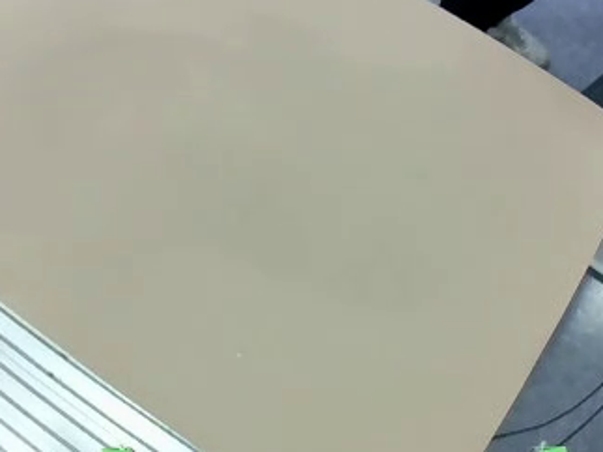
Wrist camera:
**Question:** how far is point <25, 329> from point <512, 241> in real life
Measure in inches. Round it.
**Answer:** 24 inches

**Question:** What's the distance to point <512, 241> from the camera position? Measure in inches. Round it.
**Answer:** 29 inches

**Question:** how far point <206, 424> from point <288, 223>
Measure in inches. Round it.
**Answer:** 9 inches

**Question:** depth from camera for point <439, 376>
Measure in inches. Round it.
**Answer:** 27 inches

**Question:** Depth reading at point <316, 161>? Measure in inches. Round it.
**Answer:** 30 inches

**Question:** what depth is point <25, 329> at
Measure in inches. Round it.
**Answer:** 33 inches

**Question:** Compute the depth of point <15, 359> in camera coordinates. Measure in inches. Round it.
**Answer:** 33 inches

